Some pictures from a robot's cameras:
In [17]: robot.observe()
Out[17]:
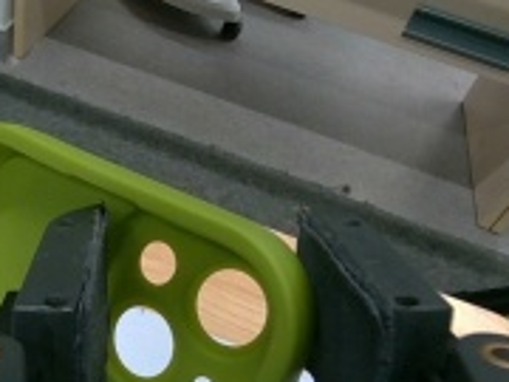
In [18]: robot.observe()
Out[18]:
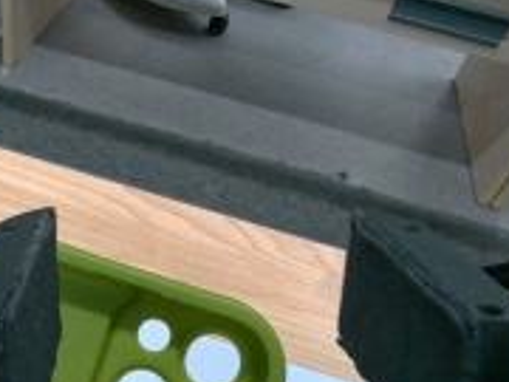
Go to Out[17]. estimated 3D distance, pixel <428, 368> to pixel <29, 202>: 0.09 meters
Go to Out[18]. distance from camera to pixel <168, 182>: 1.31 meters
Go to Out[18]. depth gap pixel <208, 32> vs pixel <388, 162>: 0.25 meters
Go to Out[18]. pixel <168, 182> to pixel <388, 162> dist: 0.57 meters
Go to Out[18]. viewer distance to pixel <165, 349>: 0.14 meters
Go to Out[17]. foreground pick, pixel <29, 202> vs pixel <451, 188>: pixel <29, 202>
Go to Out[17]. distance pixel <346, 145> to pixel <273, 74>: 0.31 meters
